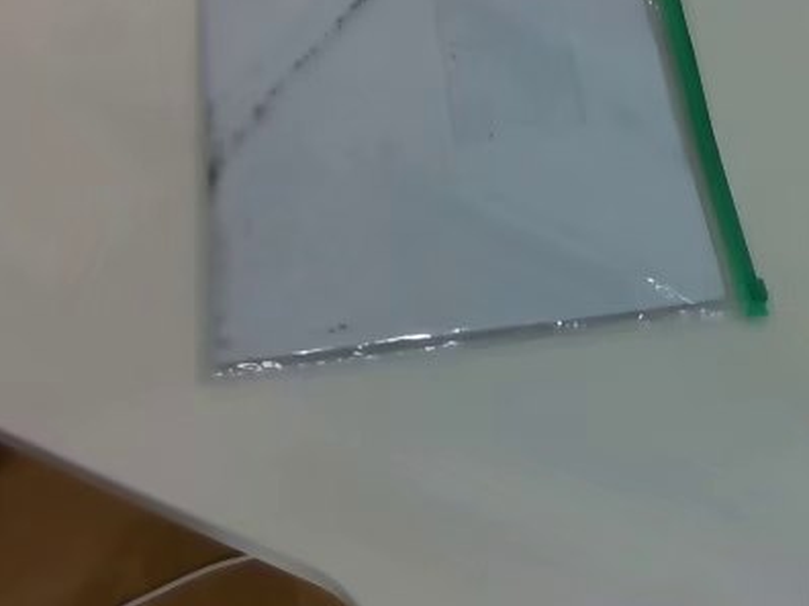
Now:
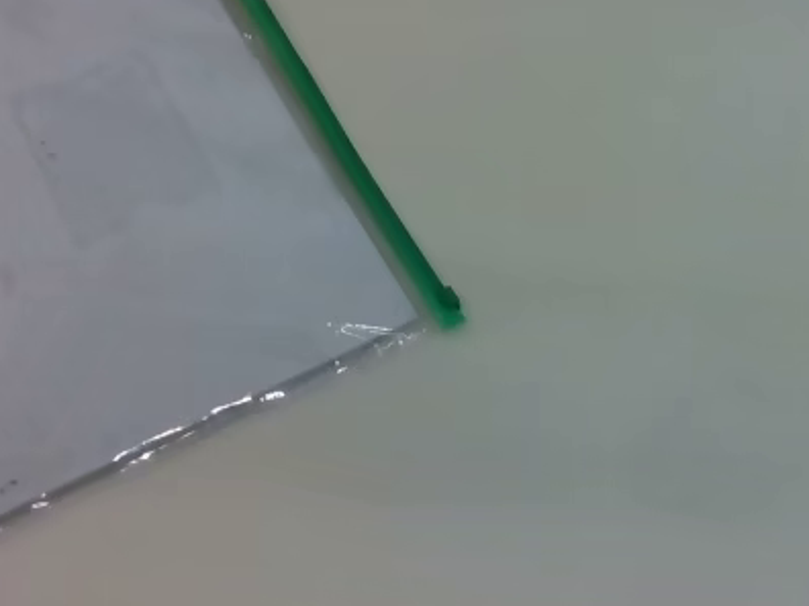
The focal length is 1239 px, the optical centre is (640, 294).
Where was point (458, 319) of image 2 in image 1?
[761, 311]
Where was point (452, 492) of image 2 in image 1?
[709, 468]
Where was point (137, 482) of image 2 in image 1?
[443, 363]
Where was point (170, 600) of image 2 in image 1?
[440, 475]
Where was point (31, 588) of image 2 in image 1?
[331, 423]
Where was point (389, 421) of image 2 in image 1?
[671, 383]
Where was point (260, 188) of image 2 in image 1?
[620, 139]
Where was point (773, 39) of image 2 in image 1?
out of view
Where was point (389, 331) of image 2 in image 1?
[694, 303]
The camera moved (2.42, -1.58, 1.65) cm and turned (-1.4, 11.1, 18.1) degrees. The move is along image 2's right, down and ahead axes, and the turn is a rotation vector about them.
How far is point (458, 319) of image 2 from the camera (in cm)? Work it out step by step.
In image 1: (761, 311)
Lens distortion: small
Corrected for the turn = (761, 311) rotated by (1.4, -11.1, -18.1) degrees = (519, 280)
Shift in x = 519 - 458 = 61 px
Pixels from centre = 519 - 640 = -121 px
Depth = (focal length · move right - pixels from centre · move ahead) / shift = (1239 · 2.42 - (-121) · 1.65) / 61 = (2998.38 - (-199.65)) / 61 = 3198.03 / 61 = 52.4 cm
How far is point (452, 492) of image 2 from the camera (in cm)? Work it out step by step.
In image 1: (709, 468)
Lens distortion: small
Corrected for the turn = (709, 468) rotated by (1.4, -11.1, -18.1) degrees = (518, 446)
Shift in x = 518 - 452 = 66 px
Pixels from centre = 518 - 640 = -122 px
Depth = (focal length · move right - pixels from centre · move ahead) / shift = (1239 · 2.42 - (-122) · 1.65) / 66 = (2998.38 - (-201.3)) / 66 = 3199.68 / 66 = 48.5 cm
